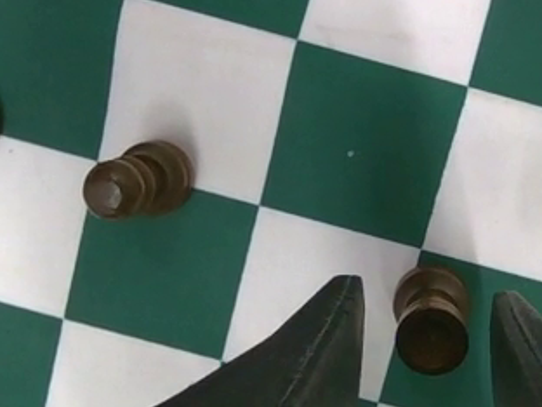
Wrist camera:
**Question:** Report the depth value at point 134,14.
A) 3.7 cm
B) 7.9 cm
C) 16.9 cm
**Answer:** C)

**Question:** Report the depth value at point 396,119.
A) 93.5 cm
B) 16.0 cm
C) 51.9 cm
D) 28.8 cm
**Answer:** B)

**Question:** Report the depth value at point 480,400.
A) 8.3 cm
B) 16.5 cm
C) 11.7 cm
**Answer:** B)

